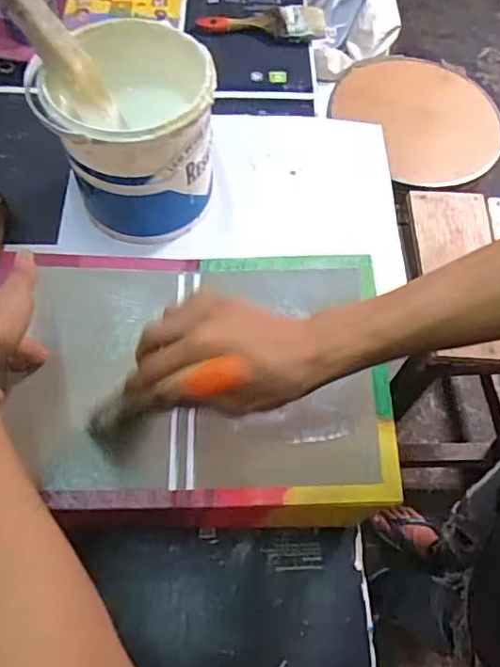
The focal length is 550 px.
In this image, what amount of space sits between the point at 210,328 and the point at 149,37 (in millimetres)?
446

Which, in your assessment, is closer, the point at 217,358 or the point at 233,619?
the point at 217,358

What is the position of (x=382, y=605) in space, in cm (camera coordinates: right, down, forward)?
(28.4, 58.0, 117.8)

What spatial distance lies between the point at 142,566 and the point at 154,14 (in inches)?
33.56

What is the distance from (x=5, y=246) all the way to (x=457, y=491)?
123.2cm

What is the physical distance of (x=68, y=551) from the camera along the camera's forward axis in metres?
0.248

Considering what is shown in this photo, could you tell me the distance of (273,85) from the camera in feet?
2.848

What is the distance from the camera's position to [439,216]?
37.76 inches

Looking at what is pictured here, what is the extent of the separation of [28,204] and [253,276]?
36.2 centimetres

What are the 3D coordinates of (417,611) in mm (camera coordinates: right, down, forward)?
(352, 582, 1155)

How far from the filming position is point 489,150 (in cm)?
119.3

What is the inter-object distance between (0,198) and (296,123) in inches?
16.83

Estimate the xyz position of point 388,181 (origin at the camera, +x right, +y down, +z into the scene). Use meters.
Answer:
(0.208, -0.228, 0.817)

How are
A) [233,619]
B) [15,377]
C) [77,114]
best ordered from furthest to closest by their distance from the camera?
[77,114] → [233,619] → [15,377]

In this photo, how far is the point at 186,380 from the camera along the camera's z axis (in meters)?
0.365

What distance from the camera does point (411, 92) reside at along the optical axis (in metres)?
1.218

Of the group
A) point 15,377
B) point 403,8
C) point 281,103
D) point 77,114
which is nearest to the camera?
point 15,377

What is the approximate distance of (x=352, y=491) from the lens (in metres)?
0.454

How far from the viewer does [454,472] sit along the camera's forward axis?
1420 millimetres

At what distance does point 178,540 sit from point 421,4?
2474 millimetres

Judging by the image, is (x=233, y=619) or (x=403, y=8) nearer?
(x=233, y=619)

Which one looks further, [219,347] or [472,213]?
[472,213]

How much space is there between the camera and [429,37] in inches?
89.02
